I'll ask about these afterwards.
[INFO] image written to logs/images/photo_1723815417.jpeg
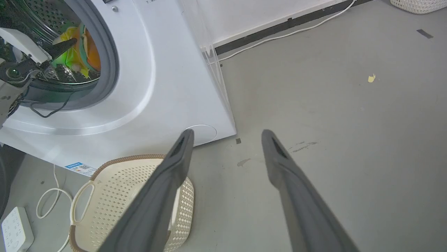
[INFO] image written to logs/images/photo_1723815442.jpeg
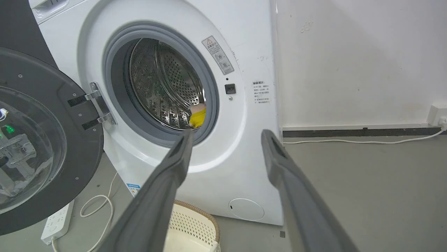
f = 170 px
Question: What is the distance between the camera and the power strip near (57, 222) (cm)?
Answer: 70.4

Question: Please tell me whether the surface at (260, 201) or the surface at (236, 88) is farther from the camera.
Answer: surface at (260, 201)

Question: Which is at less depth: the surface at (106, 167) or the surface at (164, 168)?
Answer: surface at (164, 168)

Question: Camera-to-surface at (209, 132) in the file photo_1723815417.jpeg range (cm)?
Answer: 53.8

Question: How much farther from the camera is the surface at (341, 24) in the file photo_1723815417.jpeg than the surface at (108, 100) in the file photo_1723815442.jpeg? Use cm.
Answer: 24.6

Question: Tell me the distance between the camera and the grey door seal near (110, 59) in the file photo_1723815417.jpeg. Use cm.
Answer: 32.8

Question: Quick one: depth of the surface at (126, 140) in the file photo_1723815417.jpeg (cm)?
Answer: 50.6

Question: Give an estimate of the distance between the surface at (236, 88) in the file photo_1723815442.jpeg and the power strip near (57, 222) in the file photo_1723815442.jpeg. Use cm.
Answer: 96.0

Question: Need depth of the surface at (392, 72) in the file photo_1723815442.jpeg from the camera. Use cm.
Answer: 67.3

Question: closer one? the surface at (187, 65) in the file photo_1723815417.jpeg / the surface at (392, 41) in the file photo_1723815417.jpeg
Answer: surface at (187, 65) in the file photo_1723815417.jpeg

